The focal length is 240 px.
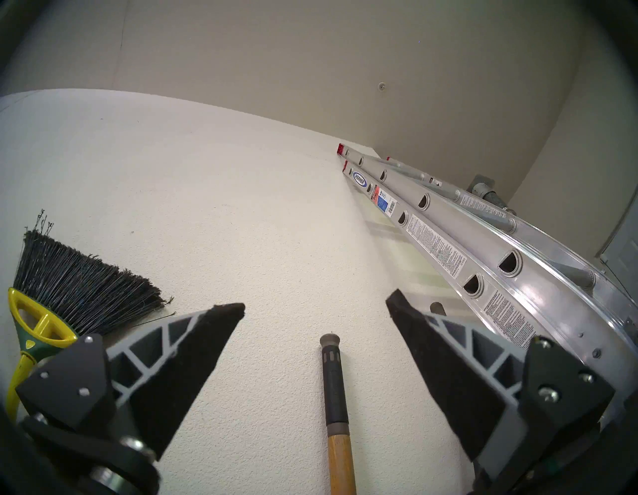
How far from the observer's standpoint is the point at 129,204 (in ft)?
2.142

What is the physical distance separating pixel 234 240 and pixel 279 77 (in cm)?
160.0

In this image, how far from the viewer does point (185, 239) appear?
2.030 ft

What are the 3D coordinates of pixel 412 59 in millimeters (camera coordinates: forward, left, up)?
(1642, -733, 1390)

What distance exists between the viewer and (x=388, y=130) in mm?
2006

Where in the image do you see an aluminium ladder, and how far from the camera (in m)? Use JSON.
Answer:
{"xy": [483, 248], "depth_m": 0.423}

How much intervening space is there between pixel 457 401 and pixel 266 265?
59.1 centimetres

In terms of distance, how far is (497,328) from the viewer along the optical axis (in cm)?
34.3

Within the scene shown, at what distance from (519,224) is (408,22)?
68.42 inches

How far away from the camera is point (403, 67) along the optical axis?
5.519ft

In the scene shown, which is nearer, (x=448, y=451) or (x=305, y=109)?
(x=448, y=451)

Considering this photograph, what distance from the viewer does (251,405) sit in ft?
1.204

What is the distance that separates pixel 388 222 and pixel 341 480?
0.905 metres

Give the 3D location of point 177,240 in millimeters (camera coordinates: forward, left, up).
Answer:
(604, 357, 4)

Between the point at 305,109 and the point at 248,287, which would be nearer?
the point at 248,287

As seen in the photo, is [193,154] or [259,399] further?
[193,154]

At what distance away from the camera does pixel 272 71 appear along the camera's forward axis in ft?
5.494

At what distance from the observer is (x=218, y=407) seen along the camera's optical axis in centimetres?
35.0
